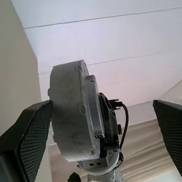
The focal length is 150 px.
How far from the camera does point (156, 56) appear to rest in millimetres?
834

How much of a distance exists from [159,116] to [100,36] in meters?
0.580

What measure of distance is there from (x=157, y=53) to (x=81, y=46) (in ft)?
1.418

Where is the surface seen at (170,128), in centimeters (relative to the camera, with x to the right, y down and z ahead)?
(4.5, 2.1, 8.5)

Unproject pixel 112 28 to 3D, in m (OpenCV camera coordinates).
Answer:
(0.085, -0.254, 0.601)

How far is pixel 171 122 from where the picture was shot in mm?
85

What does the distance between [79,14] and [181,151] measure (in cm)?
54.3

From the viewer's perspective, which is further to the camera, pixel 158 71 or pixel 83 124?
pixel 158 71

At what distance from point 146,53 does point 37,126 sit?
32.17 inches

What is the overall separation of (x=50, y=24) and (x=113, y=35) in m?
0.265

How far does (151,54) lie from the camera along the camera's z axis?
0.810m

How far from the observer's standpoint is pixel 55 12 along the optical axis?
49.4cm

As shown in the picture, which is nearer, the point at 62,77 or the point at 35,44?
the point at 62,77

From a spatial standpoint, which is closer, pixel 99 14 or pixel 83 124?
pixel 83 124

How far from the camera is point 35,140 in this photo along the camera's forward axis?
7.2 centimetres

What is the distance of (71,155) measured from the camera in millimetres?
114

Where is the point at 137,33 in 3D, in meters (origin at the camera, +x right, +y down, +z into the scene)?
(0.205, -0.253, 0.662)

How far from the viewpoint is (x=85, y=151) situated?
11.2cm

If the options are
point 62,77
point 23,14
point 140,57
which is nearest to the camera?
point 62,77

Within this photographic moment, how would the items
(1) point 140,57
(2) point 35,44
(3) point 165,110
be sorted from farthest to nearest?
(1) point 140,57, (2) point 35,44, (3) point 165,110

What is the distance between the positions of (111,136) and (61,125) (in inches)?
3.35

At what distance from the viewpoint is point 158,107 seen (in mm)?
103

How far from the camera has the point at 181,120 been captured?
0.075 meters
